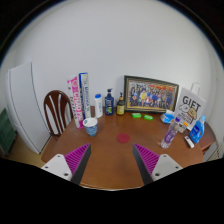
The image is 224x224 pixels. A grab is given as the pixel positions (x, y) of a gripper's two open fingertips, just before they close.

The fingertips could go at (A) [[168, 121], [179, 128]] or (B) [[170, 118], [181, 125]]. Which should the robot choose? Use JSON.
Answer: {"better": "B", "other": "misses"}

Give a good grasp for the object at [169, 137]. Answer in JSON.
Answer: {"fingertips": [[171, 119], [180, 124]]}

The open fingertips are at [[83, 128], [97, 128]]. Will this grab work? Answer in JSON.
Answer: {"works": true}

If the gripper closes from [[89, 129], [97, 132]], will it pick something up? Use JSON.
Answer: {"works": false, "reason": "finger_hits_object"}

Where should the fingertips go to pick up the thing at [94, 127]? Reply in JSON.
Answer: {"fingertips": [[83, 129], [97, 127]]}

